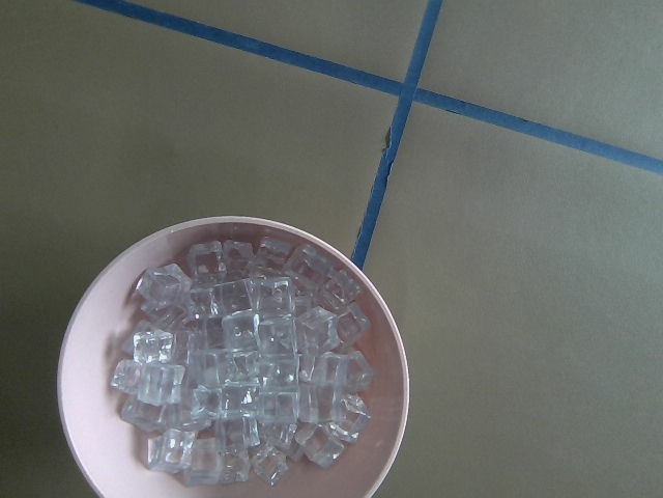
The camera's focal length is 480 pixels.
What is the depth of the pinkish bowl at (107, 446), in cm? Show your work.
True span ~ 19.8 cm
Edges: (60, 357), (405, 357)
Span in pixels = 405 - 60 = 345 px
Depth = focal length * true span / span in pixels = 480 * 19.8 / 345 = 27.5 cm
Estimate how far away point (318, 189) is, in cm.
36.5
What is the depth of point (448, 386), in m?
0.377
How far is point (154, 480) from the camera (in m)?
0.317
